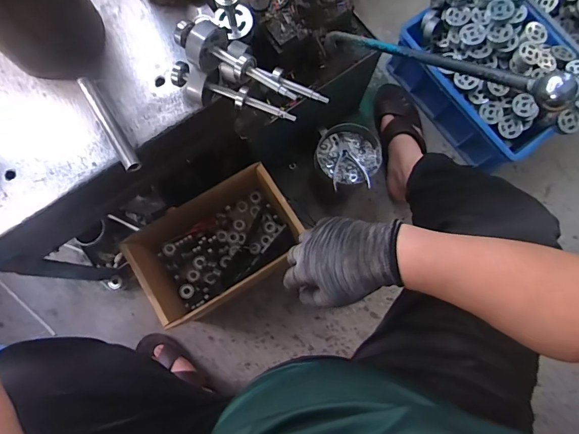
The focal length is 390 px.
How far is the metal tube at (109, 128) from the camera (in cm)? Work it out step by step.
Edge pixels: (83, 77), (135, 170)
Actual size: about 13.8 cm
Size in pixels = sqrt((135 - 83)^2 + (170 - 77)^2) = 107 px
Distance from the camera = focal length * actual size / size in pixels = 390 * 13.8 / 107 = 50.3 cm
